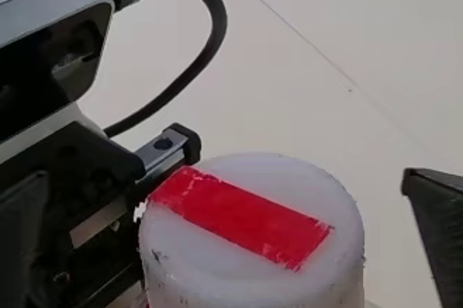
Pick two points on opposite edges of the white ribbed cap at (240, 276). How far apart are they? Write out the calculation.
True span ≈ 3.6 cm
Endpoints: (147, 276), (362, 276)
Apparent span = 362 − 147 = 215 px
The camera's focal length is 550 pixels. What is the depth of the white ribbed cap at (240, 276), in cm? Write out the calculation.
Distance = focal length × true span ÷ apparent span = 550 × 3.6 ÷ 215 = 9.2 cm
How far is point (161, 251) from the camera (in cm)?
9.4
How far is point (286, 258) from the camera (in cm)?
8.8
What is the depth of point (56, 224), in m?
0.138
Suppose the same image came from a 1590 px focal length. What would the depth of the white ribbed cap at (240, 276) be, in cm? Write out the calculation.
Distance = focal length × true span ÷ apparent span = 1590 × 3.6 ÷ 215 = 26.6 cm
